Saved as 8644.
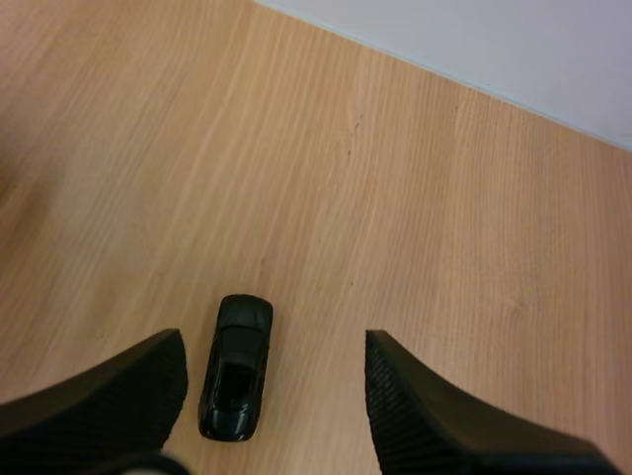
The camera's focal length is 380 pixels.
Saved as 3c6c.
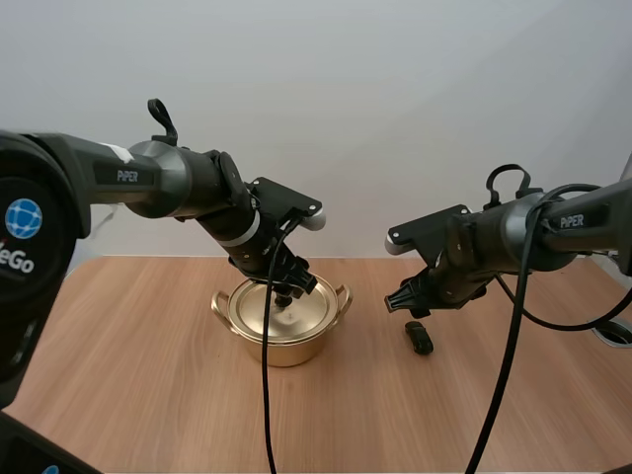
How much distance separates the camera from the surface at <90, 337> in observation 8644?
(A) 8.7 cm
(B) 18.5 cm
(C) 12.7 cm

B

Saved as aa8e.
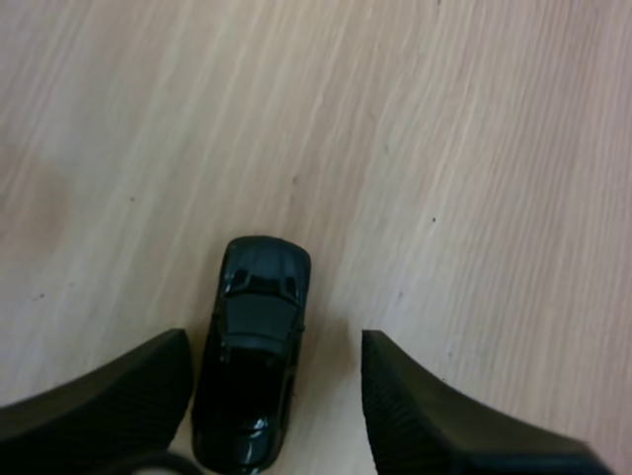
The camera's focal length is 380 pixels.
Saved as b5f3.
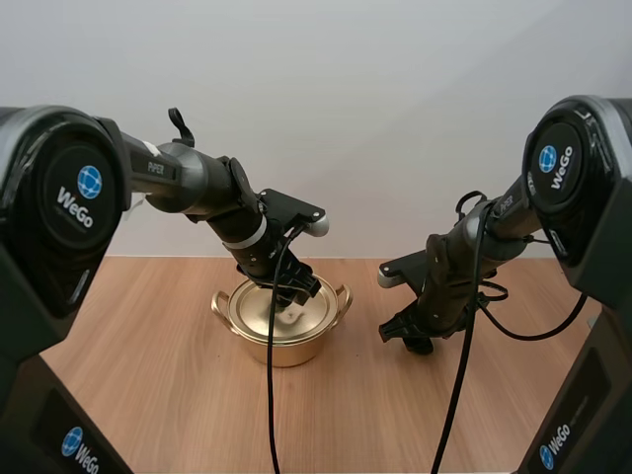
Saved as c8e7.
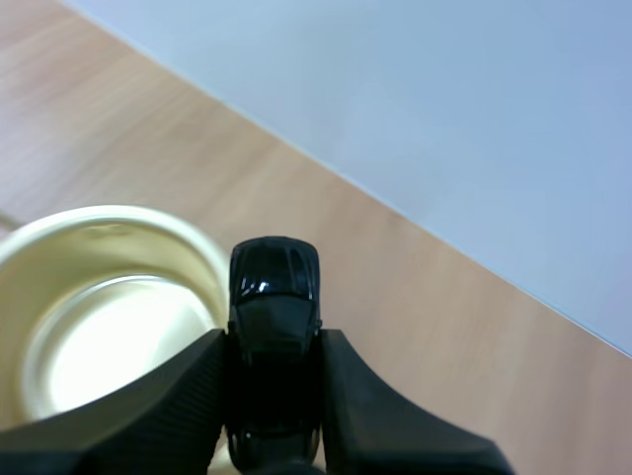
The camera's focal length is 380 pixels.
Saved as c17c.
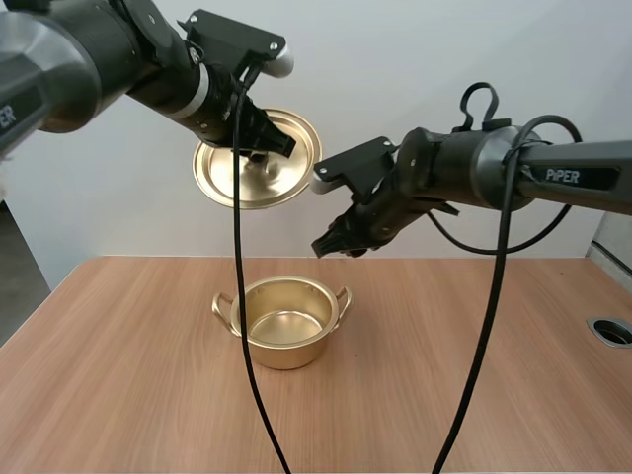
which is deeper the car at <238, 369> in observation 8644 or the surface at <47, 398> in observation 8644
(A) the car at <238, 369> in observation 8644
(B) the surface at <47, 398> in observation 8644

A

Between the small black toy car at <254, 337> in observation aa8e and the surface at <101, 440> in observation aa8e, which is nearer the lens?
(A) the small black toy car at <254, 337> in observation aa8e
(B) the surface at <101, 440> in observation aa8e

B

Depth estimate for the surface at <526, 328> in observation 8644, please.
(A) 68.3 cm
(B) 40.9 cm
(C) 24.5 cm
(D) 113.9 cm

C

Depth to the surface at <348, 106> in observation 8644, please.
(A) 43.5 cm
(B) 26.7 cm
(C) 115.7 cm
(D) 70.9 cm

B

